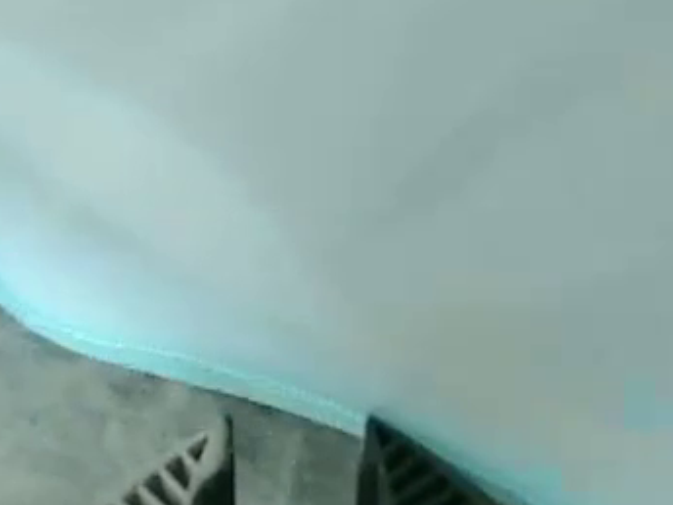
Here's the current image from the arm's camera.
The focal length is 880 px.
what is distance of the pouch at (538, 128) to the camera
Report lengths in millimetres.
154 millimetres

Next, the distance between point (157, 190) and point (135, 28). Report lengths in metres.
0.030 metres

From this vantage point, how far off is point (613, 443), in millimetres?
144 millimetres

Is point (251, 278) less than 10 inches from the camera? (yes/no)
yes

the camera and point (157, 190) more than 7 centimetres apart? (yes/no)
yes

